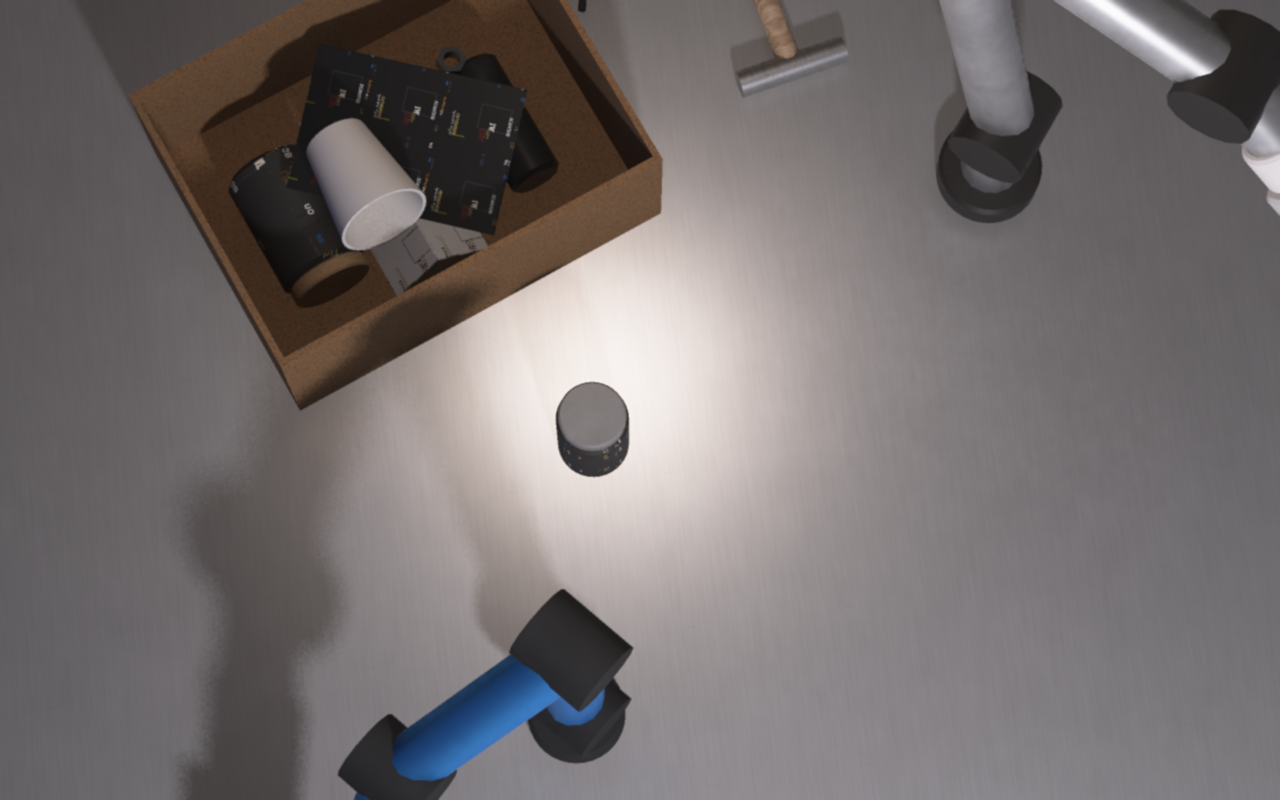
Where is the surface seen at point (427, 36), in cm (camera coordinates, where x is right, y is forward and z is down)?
(-21.0, 313.1, -35.9)

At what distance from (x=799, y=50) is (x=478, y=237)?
37.3cm

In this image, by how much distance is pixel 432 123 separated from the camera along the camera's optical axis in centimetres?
296.9

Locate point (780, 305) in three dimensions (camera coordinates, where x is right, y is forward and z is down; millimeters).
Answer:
(136, 3069, -92)

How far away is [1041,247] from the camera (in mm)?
3084

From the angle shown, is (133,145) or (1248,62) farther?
(133,145)

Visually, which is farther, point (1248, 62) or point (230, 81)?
point (230, 81)

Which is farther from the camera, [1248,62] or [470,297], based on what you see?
[470,297]

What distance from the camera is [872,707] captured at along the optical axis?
297.6cm

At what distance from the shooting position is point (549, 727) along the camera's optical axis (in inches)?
113.13

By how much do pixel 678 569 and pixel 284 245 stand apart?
0.483 metres

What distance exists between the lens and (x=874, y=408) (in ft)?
9.990

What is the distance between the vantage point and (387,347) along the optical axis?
3.006 m

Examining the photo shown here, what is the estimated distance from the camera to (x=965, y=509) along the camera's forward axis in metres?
3.022

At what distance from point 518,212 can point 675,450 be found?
0.282 meters

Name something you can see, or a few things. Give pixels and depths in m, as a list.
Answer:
- hammer (786,54): 3.104 m

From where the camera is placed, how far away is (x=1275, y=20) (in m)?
3.140

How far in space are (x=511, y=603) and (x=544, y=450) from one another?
152 mm
